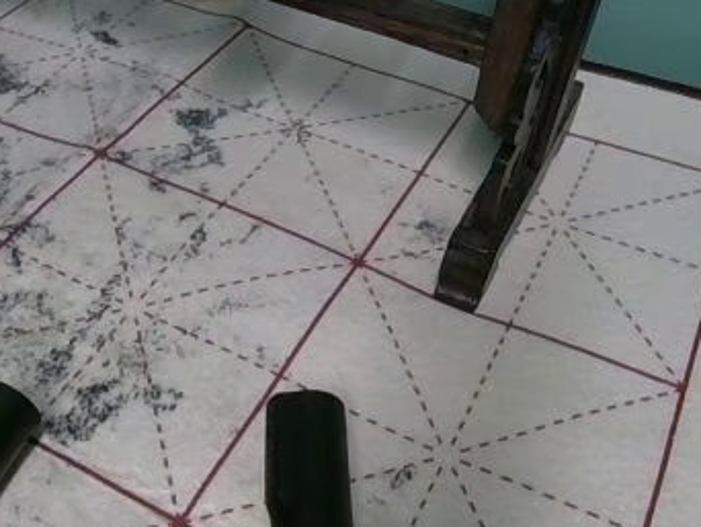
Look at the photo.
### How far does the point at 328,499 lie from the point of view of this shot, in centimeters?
Roughly 16.4 centimeters

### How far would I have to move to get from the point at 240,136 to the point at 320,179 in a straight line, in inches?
Roughly 1.4 inches

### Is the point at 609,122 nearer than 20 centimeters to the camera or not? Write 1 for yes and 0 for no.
0

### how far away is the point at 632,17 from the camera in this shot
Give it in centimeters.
Roughly 33.1 centimeters

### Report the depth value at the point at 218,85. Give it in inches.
Roughly 12.4 inches

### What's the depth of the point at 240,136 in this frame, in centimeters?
Roughly 29.4 centimeters

